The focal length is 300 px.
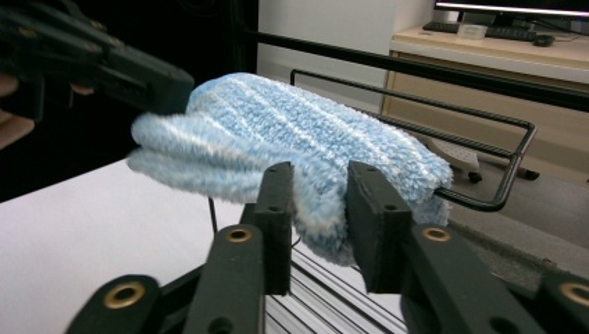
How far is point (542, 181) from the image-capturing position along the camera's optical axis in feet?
5.456

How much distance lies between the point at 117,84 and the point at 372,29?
137.6cm

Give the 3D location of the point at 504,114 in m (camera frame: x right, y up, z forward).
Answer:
(0.818, 0.201, 1.162)

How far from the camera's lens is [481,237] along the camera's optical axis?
1.302 m

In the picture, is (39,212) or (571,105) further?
(571,105)

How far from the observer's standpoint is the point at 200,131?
0.521 feet

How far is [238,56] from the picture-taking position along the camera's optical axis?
157.8 cm

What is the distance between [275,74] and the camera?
1.814m

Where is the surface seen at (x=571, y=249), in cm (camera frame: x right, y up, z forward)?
(115.8, -34.7, 125.2)

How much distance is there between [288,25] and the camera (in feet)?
5.300

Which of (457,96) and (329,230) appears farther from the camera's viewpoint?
(457,96)

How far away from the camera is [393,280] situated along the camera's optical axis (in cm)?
7.3

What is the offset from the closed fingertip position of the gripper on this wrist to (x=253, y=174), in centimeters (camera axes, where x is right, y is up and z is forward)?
(-2.5, 0.3, 1.0)

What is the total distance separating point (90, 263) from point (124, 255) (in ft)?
0.136

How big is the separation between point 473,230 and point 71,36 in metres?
1.529

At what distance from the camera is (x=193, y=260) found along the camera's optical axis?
417mm

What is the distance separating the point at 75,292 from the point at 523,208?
70.13 inches

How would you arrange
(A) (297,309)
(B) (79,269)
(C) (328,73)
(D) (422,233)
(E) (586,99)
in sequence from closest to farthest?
(D) (422,233) → (A) (297,309) → (B) (79,269) → (E) (586,99) → (C) (328,73)

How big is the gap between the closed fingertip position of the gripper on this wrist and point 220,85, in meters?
0.102

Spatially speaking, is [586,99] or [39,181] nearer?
[586,99]

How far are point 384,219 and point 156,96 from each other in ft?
0.446

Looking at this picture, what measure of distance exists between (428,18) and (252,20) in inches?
35.60

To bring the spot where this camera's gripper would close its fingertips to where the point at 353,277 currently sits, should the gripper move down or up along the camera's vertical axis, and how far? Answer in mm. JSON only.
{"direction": "down", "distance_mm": 140}

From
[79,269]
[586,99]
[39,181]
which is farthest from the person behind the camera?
[39,181]

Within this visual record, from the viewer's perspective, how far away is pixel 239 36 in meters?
1.522

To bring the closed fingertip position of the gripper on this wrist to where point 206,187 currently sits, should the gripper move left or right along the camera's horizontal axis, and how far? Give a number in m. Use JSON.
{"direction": "left", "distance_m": 0.049}

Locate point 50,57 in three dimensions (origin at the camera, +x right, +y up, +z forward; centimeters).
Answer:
(-10.7, 4.8, 13.2)
